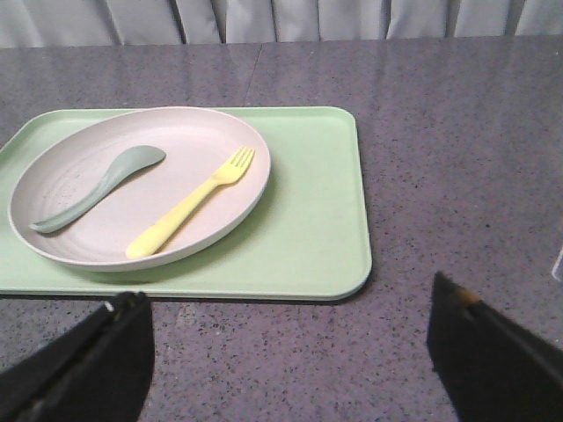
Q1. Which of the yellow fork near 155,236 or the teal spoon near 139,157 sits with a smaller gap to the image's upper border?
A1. the teal spoon

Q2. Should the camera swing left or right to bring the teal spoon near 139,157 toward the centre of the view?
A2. left

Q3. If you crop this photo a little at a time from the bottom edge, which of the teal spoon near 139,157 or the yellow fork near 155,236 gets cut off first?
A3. the yellow fork

